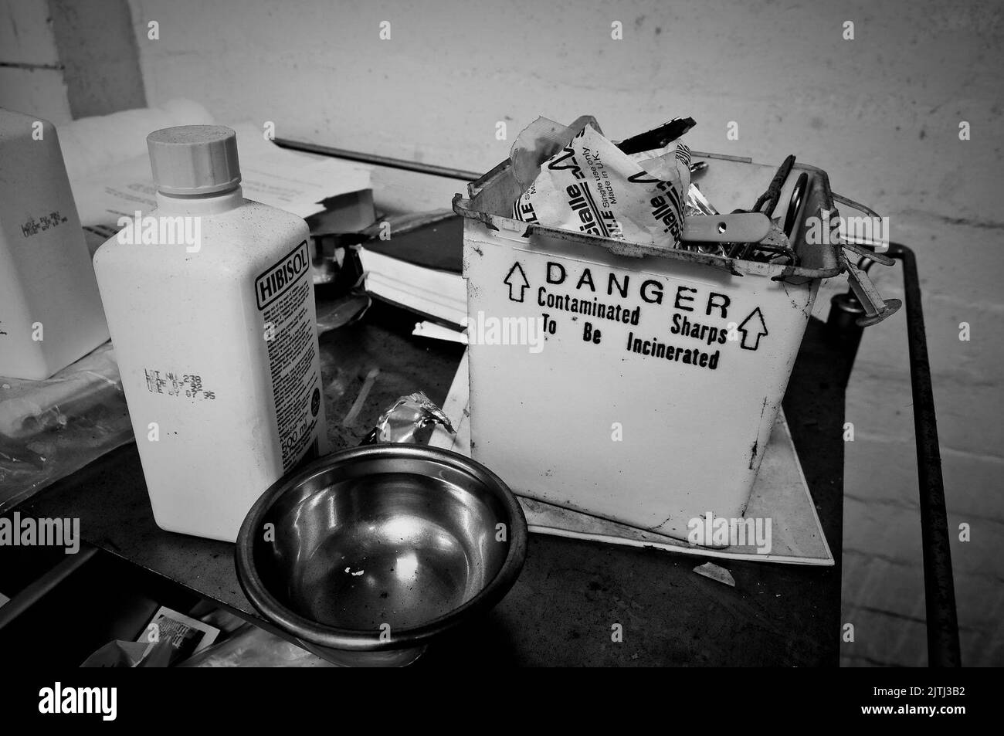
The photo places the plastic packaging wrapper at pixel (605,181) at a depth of 39 centimeters.
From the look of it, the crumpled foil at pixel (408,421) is 48 centimeters from the camera.
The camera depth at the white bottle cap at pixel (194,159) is 36 centimeters.
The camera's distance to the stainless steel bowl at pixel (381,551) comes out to 40 centimeters.
